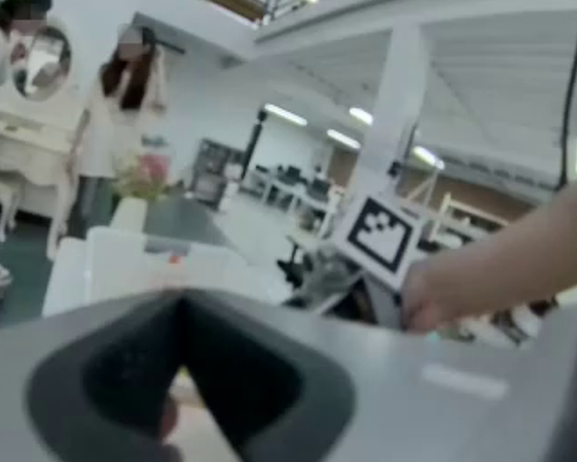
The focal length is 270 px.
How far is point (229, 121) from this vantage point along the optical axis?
14.687ft

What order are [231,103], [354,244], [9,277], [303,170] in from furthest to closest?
[303,170] → [231,103] → [9,277] → [354,244]

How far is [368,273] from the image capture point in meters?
0.235

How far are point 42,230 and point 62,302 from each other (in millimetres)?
1733

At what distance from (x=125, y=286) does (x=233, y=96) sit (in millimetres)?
4653

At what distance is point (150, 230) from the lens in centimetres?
250.2

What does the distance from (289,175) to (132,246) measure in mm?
5518

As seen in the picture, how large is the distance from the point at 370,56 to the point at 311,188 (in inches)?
129.56

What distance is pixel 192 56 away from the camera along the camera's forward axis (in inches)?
139.08

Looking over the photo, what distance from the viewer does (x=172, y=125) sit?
12.631 ft

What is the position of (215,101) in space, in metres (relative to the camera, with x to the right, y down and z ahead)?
(-1.135, -2.165, 4.150)

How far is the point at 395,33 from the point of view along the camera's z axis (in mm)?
1785

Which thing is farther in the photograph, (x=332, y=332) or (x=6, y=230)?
(x=6, y=230)

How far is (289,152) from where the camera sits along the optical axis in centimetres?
564.2

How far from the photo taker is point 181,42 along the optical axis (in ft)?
10.764

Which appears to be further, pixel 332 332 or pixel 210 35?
pixel 210 35

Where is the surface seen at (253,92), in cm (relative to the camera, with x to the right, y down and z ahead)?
(-51.1, -245.8, 452.2)

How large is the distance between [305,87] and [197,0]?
8.008 feet

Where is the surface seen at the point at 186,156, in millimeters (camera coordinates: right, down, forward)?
(-1668, -1234, 4245)

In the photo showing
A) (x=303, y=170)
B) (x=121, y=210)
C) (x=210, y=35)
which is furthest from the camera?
(x=303, y=170)

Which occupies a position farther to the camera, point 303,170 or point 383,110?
point 303,170

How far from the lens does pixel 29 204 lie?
1382mm

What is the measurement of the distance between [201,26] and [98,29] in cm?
186.7
